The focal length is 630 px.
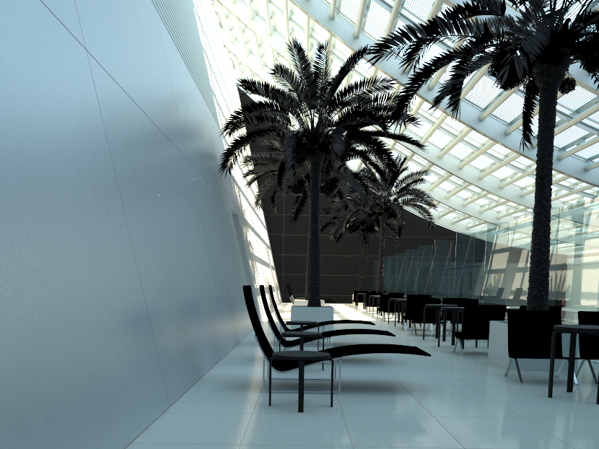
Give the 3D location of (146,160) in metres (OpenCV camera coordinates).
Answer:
(-1.75, -0.71, 7.53)

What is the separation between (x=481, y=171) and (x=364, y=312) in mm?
7640

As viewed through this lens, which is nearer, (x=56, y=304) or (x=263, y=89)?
(x=56, y=304)

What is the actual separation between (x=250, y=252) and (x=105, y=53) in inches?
562

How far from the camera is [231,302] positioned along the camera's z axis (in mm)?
12514

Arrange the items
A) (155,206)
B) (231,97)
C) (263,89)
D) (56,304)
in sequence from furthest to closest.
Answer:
1. (231,97)
2. (263,89)
3. (155,206)
4. (56,304)

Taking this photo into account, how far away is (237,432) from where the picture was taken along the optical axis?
4.77m

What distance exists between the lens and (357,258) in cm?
3987

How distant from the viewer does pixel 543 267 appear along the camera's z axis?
940 centimetres

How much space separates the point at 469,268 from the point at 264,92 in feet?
24.1

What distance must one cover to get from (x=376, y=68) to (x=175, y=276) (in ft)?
52.2

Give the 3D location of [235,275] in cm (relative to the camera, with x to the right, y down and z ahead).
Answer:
(-147, 116, 1454)

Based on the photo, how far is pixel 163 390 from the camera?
5.65 m

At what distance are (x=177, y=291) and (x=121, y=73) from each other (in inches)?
95.6

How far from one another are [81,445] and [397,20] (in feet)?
59.6

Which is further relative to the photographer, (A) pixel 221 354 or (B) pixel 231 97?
(B) pixel 231 97

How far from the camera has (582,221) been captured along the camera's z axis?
35.5 ft

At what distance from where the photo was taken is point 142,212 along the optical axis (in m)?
6.63

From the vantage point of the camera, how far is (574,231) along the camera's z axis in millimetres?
11107

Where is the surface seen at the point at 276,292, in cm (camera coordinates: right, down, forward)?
(-126, 372, 3472)

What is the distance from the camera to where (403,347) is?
7253mm

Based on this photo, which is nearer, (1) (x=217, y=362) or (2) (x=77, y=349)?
(2) (x=77, y=349)

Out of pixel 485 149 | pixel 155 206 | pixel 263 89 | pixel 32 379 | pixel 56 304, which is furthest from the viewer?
pixel 485 149
